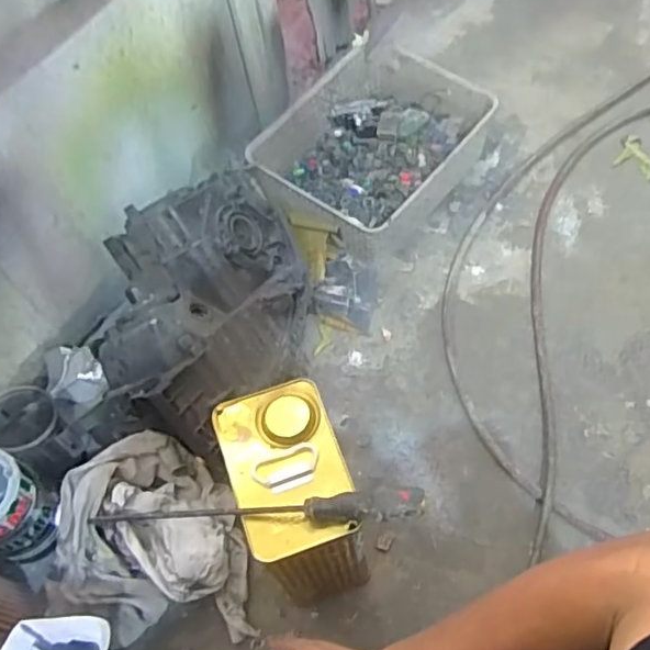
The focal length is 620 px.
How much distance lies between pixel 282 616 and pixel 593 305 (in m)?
0.651

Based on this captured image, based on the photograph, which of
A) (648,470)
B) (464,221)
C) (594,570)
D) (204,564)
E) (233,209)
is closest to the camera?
(594,570)

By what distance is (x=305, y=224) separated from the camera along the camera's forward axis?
1030 mm

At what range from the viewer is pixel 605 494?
762 mm

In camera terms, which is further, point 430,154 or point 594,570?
point 430,154

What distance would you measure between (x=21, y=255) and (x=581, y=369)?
783mm

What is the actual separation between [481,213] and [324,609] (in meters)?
0.703

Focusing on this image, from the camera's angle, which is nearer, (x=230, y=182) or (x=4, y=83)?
(x=4, y=83)

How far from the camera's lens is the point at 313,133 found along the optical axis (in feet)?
3.791

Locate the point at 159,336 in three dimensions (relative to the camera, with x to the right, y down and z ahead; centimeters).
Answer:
(-19.6, 2.2, 80.7)

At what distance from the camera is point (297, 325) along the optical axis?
0.886m

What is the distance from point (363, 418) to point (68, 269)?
47.5 cm

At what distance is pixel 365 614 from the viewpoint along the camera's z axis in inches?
28.05

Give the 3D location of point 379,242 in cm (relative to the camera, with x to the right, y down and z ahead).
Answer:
(9.5, -12.7, 104.2)

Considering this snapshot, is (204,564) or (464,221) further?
(464,221)

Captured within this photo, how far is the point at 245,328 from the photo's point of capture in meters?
0.843

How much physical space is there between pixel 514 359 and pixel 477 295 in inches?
5.16

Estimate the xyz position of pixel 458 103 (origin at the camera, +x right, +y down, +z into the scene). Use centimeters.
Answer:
(23.8, -37.1, 112.5)

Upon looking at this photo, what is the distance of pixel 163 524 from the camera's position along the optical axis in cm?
74.8

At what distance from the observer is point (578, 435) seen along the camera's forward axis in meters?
0.821

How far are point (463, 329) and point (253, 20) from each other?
56.1 cm

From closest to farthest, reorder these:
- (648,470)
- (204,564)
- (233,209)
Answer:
(204,564) → (648,470) → (233,209)

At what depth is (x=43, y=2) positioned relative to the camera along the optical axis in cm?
74.1
